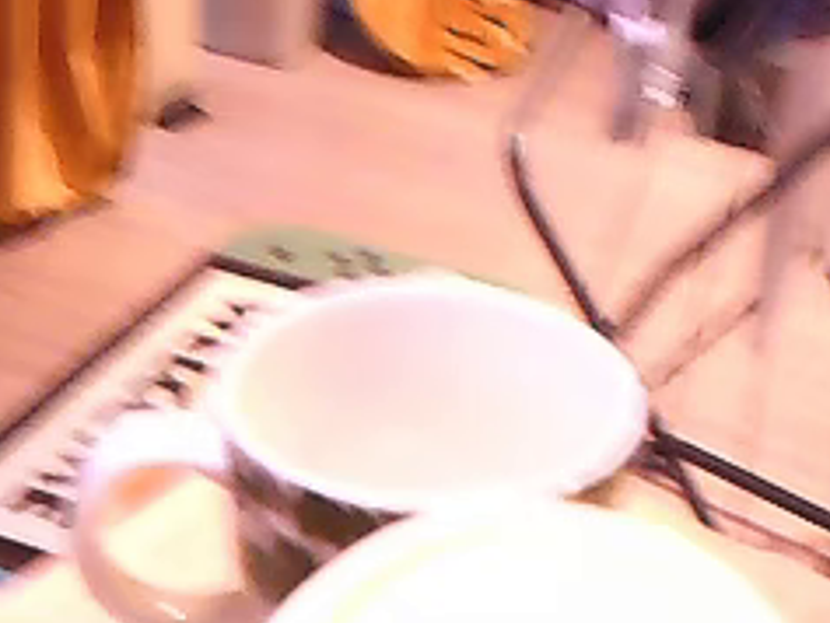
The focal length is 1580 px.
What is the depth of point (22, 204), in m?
1.963
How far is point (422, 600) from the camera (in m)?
0.097
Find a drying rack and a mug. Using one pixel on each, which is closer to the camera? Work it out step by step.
Drying rack: at (649, 36), depth ≈ 68.1 cm
Mug: at (379, 404), depth ≈ 34.0 cm
Comparison: 34.0 < 68.1
Answer: mug
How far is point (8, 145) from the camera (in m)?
1.913
